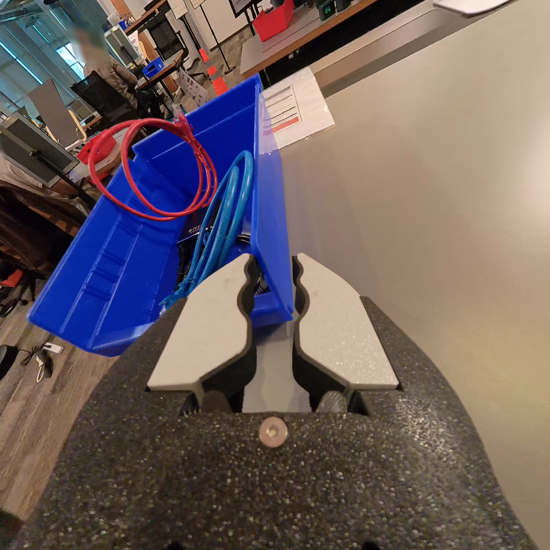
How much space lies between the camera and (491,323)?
148mm

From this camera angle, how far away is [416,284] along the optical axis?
0.179 m

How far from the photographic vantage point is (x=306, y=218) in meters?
0.265

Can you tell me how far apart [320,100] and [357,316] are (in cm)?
45.2

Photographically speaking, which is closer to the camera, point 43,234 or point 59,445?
point 59,445

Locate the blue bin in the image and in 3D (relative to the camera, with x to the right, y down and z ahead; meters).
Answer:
(118,267), at (-0.179, -0.008, 0.264)

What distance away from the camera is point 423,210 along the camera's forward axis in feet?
0.689

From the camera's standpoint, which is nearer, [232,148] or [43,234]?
[232,148]

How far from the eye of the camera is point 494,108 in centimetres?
23.7

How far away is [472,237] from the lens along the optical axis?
18.1 cm

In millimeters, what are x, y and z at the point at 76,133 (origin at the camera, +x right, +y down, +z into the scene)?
(-1697, -1207, 1971)

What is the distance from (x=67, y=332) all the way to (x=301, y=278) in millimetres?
225

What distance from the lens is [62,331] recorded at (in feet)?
0.659

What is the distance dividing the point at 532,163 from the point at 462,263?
0.112m

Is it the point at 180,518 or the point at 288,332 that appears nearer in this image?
the point at 180,518

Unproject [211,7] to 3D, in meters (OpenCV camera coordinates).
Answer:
(-1.346, -5.691, 4.916)

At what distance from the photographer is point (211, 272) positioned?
16.7cm

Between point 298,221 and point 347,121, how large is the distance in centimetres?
19.0
